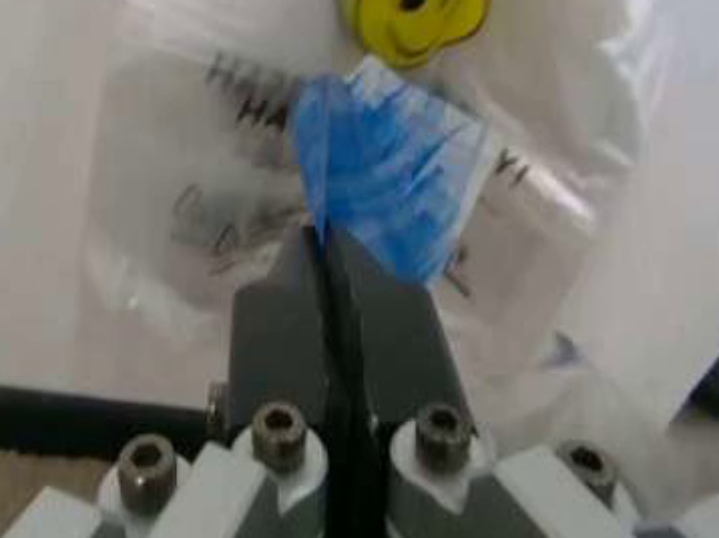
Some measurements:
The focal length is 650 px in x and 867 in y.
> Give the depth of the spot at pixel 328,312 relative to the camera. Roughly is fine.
Approximately 12 centimeters
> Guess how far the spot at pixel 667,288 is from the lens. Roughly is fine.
Approximately 61 centimeters
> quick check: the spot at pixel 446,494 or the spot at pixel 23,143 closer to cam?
The spot at pixel 446,494
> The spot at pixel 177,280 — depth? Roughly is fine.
Approximately 36 centimeters
